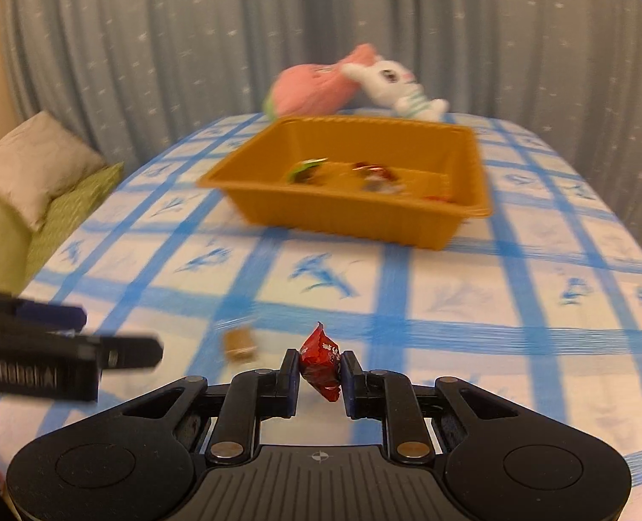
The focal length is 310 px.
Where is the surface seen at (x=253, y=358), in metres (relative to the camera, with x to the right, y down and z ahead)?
(-0.046, 0.067, 0.208)

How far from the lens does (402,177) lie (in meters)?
0.392

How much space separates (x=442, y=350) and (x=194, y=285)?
21.5 centimetres

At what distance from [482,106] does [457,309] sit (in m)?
0.723

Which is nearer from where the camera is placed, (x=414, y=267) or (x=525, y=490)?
(x=525, y=490)

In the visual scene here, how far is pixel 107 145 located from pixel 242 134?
0.752m

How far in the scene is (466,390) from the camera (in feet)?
0.252

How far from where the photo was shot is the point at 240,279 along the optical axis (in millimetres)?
274

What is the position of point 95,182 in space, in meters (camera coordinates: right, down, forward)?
(-0.734, -0.269, 0.832)

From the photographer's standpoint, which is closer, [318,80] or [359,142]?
[359,142]

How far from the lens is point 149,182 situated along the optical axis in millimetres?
482

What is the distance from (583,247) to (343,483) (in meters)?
0.371

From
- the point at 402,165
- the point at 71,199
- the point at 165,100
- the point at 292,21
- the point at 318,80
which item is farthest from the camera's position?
the point at 165,100

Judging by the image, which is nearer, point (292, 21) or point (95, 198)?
point (292, 21)

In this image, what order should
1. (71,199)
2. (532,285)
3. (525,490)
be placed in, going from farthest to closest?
(71,199), (532,285), (525,490)

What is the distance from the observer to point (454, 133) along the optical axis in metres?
0.356

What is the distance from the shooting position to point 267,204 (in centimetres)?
30.4

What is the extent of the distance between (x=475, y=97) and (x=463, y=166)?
53.6cm

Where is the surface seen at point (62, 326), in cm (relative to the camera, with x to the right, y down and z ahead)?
(-17.3, 4.0, 15.7)

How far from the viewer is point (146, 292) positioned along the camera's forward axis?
27.1cm

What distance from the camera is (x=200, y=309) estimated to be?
0.249 meters

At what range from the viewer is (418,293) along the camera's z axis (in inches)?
9.60

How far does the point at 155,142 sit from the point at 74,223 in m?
0.393
